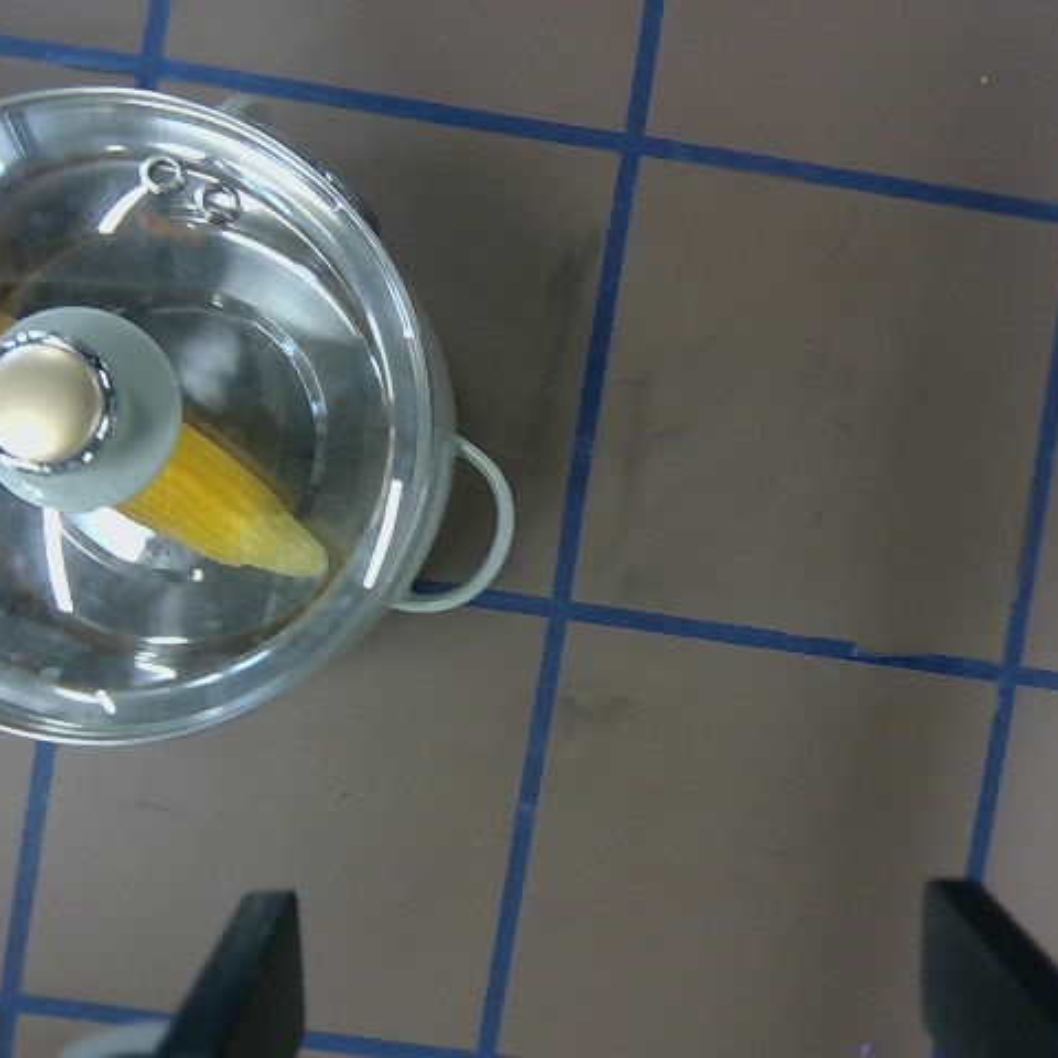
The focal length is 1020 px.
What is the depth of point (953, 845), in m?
0.530
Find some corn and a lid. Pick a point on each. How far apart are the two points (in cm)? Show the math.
Corn: pixel (206, 501), depth ~ 41.6 cm
Lid: pixel (128, 413), depth ~ 32.8 cm
Difference across the image ~ 2.7 cm
Depth difference = 41.6 - 32.8 = 8.8 cm
Distance = sqrt(difference across the image**2 + depth difference**2) = sqrt(2.7**2 + 8.8**2) = 9.2 cm
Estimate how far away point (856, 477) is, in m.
0.522
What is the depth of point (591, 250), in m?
0.512
